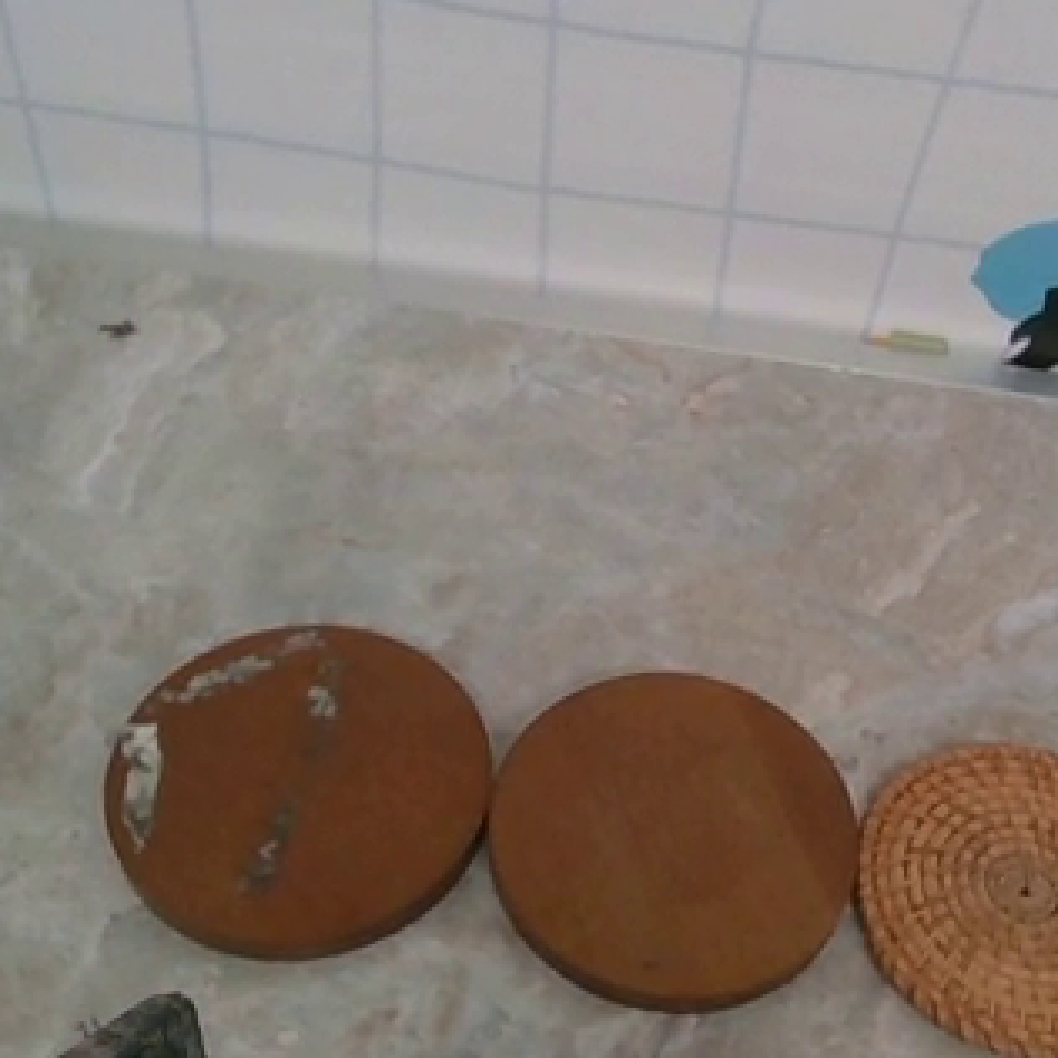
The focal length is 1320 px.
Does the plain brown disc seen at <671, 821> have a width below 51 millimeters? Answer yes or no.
No.
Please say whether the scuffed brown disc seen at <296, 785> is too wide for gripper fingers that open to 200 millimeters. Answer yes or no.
No.
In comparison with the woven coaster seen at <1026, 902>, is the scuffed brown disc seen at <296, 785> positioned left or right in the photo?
Left.
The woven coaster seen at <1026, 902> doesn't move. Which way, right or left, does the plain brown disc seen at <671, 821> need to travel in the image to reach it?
Right.
